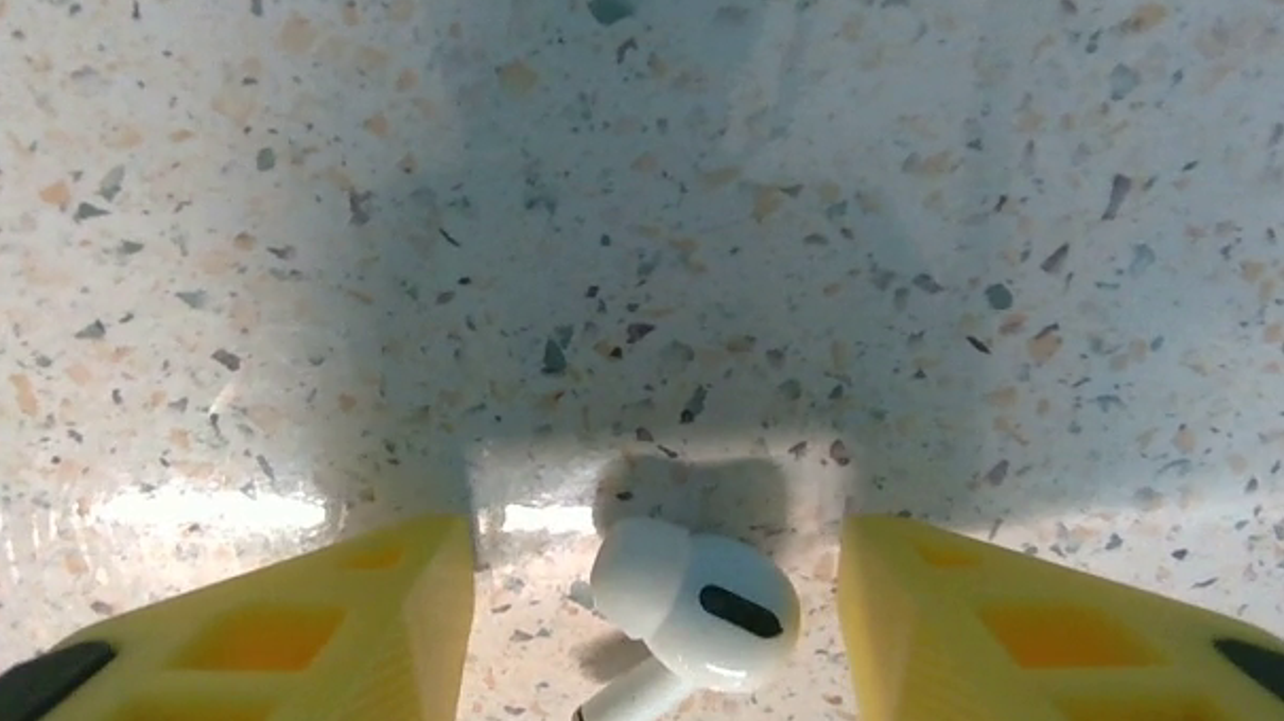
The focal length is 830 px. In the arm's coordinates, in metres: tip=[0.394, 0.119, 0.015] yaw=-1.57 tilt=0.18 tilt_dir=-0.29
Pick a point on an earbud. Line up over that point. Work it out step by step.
Earbud: at (692, 607)
Where the gripper would land: (654, 554)
Offset right in the picture ≈ 0.003 m
Offset up in the picture ≈ 0.001 m
Picture right, in the arm's axes = (cos(yaw), sin(yaw)) = (cos(-1.57), sin(-1.57)) = (0.001, -1.000)
Picture up, in the arm's axes = (-sin(yaw), cos(yaw)) = (1.000, 0.001)
Move = offset right × picture right + offset up × picture up = 0.003 × (0.001, -1.000) + 0.001 × (1.000, 0.001) = (0.001, -0.003) m
Target = tip + move = (0.394, 0.119) + (0.001, -0.003) = (0.395, 0.116) m
Distance to move = √(0.001² + (-0.003)²) = 0.003 m
Lined up already (within 0.02 m)? 0.003 < 0.02, so yes
